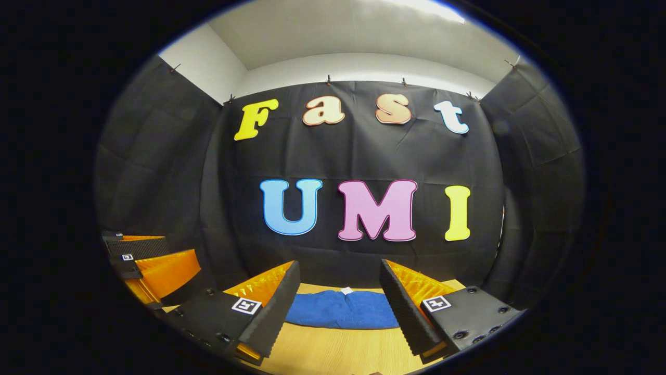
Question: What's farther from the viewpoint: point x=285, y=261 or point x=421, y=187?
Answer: Point x=285, y=261

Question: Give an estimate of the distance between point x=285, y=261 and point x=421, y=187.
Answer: 77.5 cm

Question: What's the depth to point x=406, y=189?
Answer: 66.3 cm

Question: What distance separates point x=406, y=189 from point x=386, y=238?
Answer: 25.6 cm

